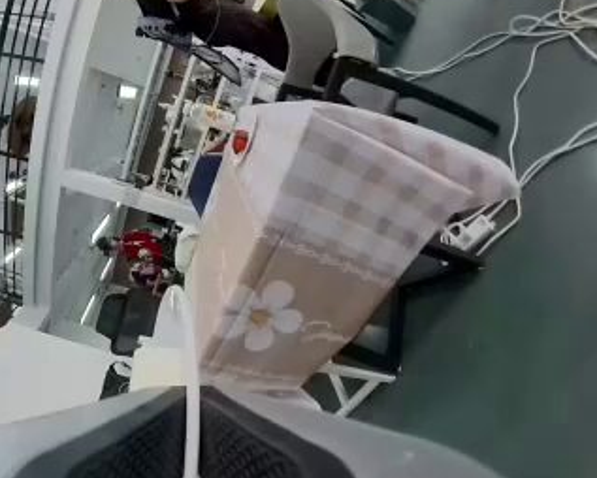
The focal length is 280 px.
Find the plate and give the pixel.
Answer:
(187,381)

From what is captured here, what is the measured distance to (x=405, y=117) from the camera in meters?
1.173

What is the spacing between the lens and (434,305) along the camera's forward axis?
0.949 m

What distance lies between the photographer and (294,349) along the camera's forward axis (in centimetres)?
59.9

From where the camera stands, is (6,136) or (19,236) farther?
(19,236)

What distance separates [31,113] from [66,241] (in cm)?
192.0

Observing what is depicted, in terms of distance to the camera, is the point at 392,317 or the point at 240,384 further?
the point at 392,317

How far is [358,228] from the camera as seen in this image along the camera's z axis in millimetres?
509

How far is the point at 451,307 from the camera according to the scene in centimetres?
89.4

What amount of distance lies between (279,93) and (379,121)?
2.437 ft

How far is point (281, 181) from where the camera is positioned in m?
0.434

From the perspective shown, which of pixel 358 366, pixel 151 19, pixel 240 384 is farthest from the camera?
pixel 151 19

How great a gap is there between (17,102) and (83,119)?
3.061 ft

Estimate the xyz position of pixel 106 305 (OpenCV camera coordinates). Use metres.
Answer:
(-1.237, 0.459, 1.553)

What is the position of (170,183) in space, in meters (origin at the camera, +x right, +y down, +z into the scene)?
(-1.631, -0.750, 3.416)

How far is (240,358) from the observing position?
0.567 m

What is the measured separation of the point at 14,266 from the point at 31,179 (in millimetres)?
1503

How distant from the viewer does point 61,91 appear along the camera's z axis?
7.264ft
